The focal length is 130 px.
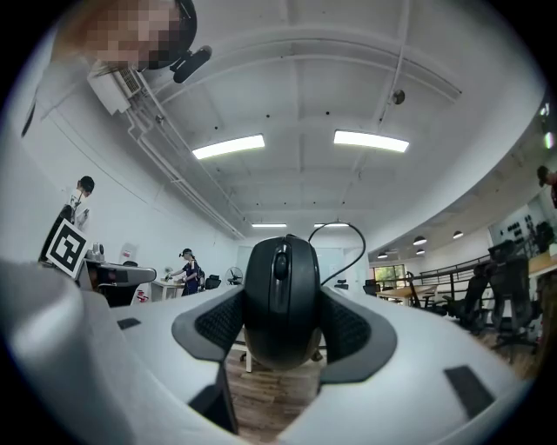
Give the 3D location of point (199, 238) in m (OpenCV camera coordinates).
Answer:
(-2.482, 0.449, 3.590)

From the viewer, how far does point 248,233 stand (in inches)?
230.13

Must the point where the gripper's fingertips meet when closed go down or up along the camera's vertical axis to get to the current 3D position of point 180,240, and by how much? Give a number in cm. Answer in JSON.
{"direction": "down", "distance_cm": 37.3}

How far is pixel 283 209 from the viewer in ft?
15.678

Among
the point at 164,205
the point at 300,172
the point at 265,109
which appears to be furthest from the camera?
the point at 300,172

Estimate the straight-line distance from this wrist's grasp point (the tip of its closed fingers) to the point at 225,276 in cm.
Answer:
540.9

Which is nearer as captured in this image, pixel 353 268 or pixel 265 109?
pixel 265 109

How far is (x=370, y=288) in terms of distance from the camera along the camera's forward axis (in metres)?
2.898

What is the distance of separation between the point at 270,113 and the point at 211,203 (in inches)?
125.40

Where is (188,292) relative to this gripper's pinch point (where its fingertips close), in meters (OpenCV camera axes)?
(-1.748, 1.239, 1.896)

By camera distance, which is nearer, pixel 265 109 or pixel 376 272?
pixel 265 109

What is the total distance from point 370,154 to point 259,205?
3955mm

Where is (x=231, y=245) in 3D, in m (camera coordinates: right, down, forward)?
(-2.133, 0.915, 5.275)

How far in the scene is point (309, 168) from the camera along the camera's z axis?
3.255 meters

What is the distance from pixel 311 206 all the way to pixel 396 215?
2761 millimetres

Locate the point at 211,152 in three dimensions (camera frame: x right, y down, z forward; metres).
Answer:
(-1.089, -1.109, 1.762)

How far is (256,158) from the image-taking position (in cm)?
298.5

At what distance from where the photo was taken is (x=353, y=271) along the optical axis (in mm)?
4822

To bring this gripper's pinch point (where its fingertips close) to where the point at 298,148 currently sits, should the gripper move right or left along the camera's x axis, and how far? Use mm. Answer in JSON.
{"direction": "right", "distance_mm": 356}

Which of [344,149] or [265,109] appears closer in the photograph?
[265,109]

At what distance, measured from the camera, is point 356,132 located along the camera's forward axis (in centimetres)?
138.1

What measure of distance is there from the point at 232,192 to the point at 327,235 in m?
4.013

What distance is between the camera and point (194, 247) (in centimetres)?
334.1

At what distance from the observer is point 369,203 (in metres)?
4.382

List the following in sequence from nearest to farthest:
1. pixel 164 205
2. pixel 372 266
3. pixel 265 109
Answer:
pixel 265 109, pixel 164 205, pixel 372 266

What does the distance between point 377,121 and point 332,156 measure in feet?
4.062

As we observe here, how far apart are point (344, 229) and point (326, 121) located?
4.294 m
